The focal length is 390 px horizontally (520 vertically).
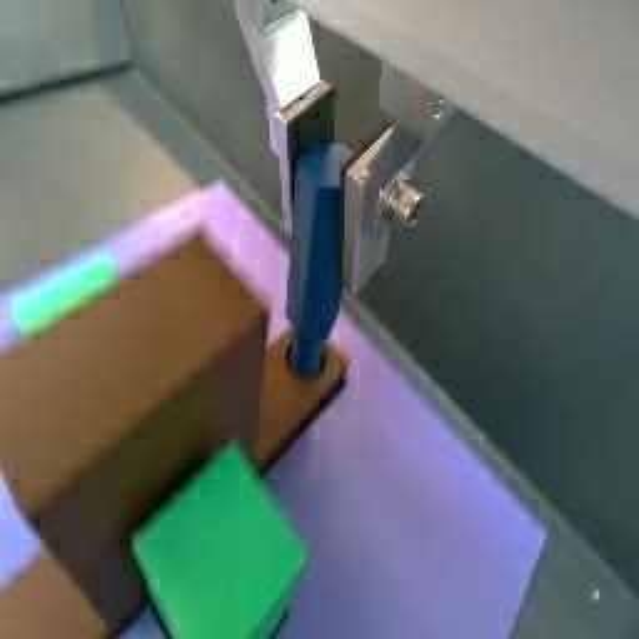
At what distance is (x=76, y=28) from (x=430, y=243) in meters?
0.373

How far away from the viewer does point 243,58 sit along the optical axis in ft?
1.033

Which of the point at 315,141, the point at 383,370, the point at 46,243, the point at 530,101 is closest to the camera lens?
the point at 530,101

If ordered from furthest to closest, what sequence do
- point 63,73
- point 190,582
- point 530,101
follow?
point 63,73 > point 190,582 > point 530,101

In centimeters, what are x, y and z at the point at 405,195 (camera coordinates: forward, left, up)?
(11.7, -2.8, 2.8)

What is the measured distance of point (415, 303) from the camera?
267 mm

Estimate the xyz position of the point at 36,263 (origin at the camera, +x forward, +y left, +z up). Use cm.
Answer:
(26.0, 18.6, 2.8)

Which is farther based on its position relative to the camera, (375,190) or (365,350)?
(365,350)

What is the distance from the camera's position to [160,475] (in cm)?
9.7

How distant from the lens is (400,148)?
0.114 meters

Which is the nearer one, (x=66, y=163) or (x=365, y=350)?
(x=365, y=350)

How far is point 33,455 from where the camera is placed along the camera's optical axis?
7.3cm

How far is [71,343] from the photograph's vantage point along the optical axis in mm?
86

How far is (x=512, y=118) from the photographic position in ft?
0.207

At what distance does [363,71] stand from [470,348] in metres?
0.153

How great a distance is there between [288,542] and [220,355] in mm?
39

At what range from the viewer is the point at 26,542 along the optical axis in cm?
13.4

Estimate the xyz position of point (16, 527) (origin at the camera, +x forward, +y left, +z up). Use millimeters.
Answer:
(135, 104, -55)

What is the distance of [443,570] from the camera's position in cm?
15.3

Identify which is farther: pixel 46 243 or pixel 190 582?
pixel 46 243

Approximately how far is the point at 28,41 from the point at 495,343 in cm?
43.7

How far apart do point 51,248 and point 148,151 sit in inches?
4.37

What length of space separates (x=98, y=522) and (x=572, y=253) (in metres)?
0.230
